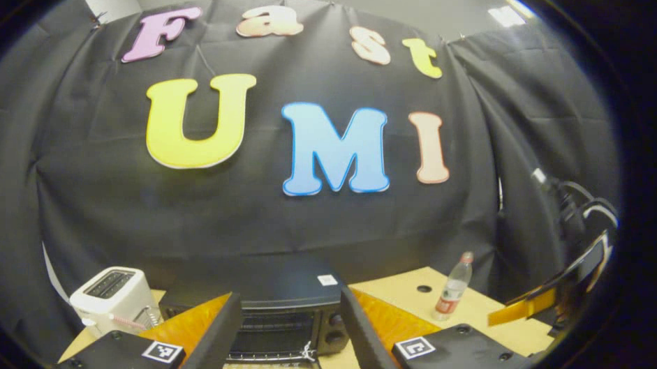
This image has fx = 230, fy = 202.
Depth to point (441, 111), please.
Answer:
0.859 m
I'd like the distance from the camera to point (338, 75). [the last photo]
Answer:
0.705 m
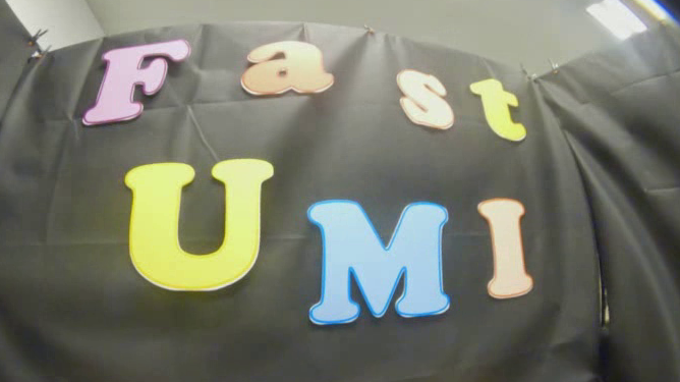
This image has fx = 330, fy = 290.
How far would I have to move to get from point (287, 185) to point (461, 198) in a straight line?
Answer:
0.484 m
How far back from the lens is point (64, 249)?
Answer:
0.567 m
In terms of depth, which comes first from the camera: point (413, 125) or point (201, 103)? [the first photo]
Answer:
point (201, 103)
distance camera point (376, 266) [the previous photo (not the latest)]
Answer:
0.751 m
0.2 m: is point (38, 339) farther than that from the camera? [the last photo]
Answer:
yes
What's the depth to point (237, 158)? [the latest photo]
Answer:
0.776 m
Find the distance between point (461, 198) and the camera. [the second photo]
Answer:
0.887 m
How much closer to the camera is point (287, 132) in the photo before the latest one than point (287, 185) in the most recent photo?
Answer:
0.145 m
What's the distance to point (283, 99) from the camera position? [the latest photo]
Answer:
0.864 m
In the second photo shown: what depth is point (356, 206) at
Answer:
0.794 m
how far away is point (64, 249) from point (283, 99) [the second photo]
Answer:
0.722 m
